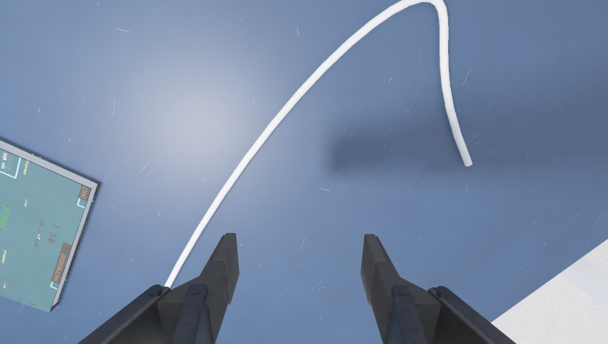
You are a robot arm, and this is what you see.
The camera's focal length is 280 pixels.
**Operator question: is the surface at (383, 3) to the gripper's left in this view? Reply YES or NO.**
NO

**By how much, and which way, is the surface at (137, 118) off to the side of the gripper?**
left 13.8 centimetres

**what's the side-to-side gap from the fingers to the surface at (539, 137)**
right 21.0 centimetres

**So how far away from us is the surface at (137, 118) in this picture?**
23.8 centimetres

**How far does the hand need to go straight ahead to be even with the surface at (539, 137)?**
12.0 centimetres

